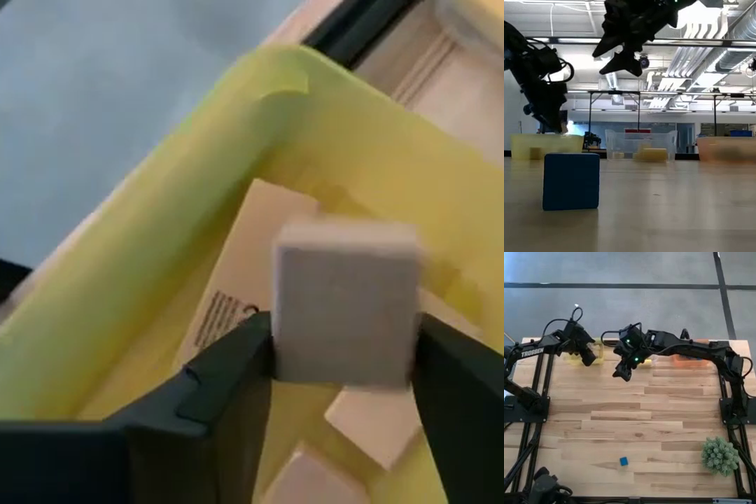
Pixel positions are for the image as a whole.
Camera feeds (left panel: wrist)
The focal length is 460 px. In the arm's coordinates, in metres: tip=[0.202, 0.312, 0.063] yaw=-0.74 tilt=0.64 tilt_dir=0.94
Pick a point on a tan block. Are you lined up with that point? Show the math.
Tan block: pixel (345, 311)
Where the gripper would land, going straight down: (348, 335)
Gap right in the image ≈ -0.001 m
Gap up in the image ≈ 0.002 m
Image right, in the arm's axes = (cos(yaw), sin(yaw)) = (cos(-0.74), sin(-0.74)) = (0.738, -0.674)
Image up, in the arm's axes = (-sin(yaw), cos(yaw)) = (0.674, 0.738)
Move = gap right · image right + gap up · image up = -0.001 · (0.738, -0.674) + 0.002 · (0.674, 0.738) = (0.001, 0.002) m
New position = tip + move = (0.202, 0.312) + (0.001, 0.002) = (0.203, 0.314) m
Length of the move = √(0.001² + 0.002²) = 0.002 m
Lined up (within 0.02 m)? 0.002 < 0.02, so yes
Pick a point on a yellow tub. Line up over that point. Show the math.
Yellow tub: pixel (493, 210)
Where the gripper would land, going straight down: (348, 335)
Gap right in the image ≈ 0.045 m
Gap up in the image ≈ 0.041 m
Image right, in the arm's axes = (cos(yaw), sin(yaw)) = (cos(-0.74), sin(-0.74)) = (0.738, -0.674)
Image up, in the arm's axes = (-sin(yaw), cos(yaw)) = (0.674, 0.738)
Move = gap right · image right + gap up · image up = 0.045 · (0.738, -0.674) + 0.041 · (0.674, 0.738) = (0.061, 0.000) m
New position = tip + move = (0.202, 0.312) + (0.061, 0.000) = (0.263, 0.312) m
Length of the move = √(0.061² + 0.000²) = 0.061 m
Lined up already (within 0.02 m)? 0.061 ≥ 0.02, so no
